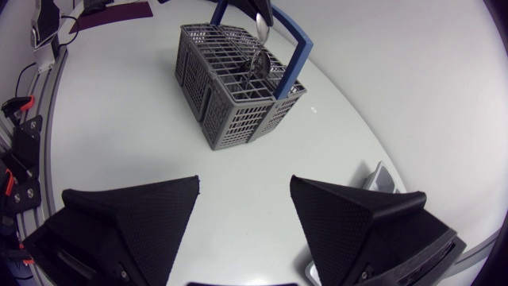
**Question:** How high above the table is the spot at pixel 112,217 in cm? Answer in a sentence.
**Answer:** It's 19.8 centimetres up.

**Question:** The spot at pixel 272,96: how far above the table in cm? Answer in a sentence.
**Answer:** Its height is 12.2 centimetres.

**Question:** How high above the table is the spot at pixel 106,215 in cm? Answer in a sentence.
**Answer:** It's 19.7 centimetres up.

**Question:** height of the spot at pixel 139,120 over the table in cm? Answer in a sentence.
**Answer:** It's 0.0 centimetres up.

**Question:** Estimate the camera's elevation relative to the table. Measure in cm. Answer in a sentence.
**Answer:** It's 25.8 centimetres up.

